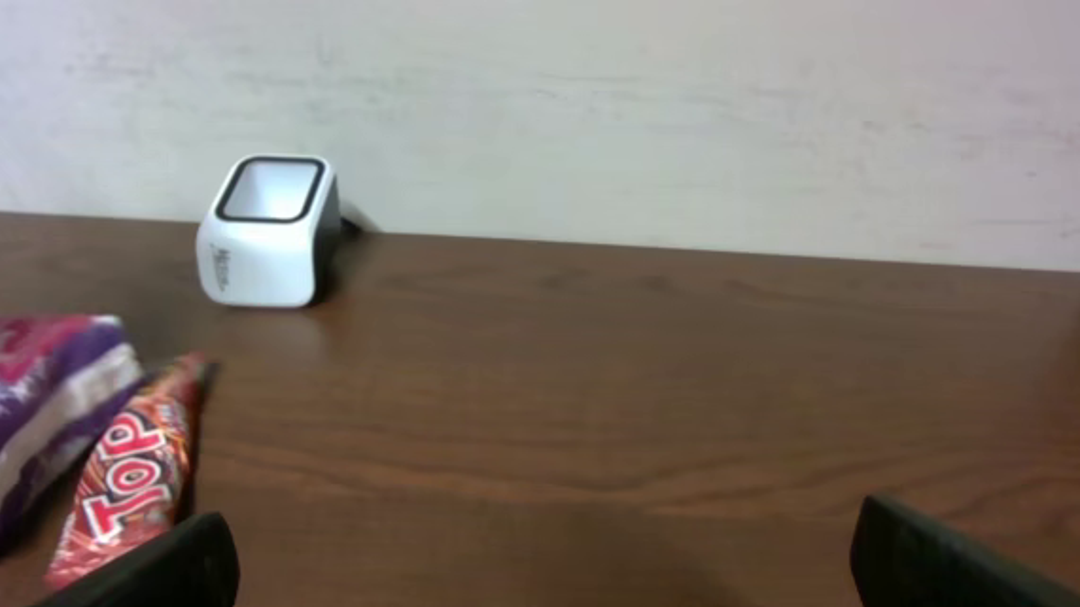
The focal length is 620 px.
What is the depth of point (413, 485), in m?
0.324
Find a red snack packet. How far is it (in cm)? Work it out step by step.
Location: (140, 464)
Opposite edges: (89, 458), (180, 490)
Span in pixels = sqrt((180 - 89)^2 + (490 - 458)^2) = 96 px
Physical span: about 5.0 cm
Distance = focal length * physical span / span in pixels = 620 * 5.0 / 96 = 32.3 cm
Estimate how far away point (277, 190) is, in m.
0.491
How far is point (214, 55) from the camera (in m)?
0.536
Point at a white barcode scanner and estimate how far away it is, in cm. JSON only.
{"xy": [269, 225], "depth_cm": 45.6}
